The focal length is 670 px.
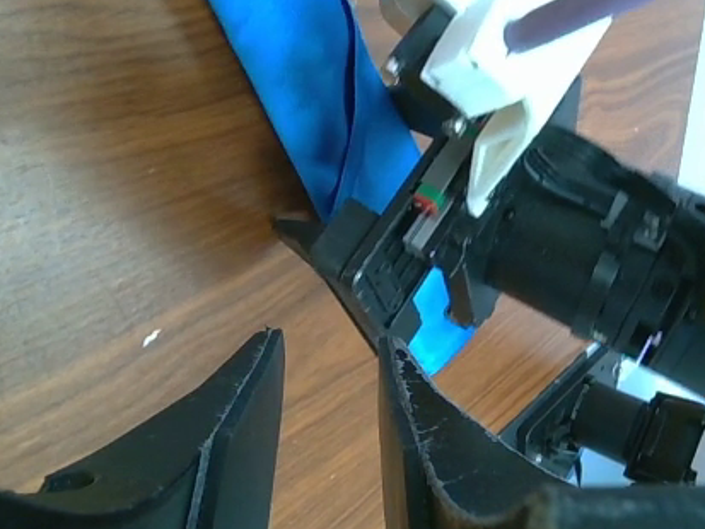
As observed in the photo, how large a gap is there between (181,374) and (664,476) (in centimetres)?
43.9

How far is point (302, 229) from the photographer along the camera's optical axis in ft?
0.873

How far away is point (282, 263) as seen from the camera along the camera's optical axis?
1.014ft

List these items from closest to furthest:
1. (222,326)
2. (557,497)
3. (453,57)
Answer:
(557,497)
(453,57)
(222,326)

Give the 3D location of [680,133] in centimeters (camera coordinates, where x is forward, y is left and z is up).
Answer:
(68.6, -34.6, 13.8)

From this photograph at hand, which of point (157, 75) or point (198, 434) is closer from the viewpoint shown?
point (198, 434)

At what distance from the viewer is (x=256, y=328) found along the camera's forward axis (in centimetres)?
30.9

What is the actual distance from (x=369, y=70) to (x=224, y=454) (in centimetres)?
21.9

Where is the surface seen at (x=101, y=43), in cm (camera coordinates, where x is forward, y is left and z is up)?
(21.8, 8.3, 7.3)

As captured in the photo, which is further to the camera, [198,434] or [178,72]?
[178,72]

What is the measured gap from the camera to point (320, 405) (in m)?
0.360

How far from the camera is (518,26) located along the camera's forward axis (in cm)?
13.8

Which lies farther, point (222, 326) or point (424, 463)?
point (222, 326)

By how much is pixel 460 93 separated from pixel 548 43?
22mm

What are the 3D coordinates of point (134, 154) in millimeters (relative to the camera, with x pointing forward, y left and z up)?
(239, 78, 40)

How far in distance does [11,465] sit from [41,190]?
0.325 ft

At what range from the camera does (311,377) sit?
13.70 inches

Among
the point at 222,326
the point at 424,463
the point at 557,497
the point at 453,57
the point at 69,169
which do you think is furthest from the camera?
the point at 222,326

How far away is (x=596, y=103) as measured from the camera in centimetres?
51.3

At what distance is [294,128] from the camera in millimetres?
268

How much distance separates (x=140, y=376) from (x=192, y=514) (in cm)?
21.3

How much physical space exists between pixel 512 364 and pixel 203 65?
369 mm

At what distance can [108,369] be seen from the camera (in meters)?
0.257
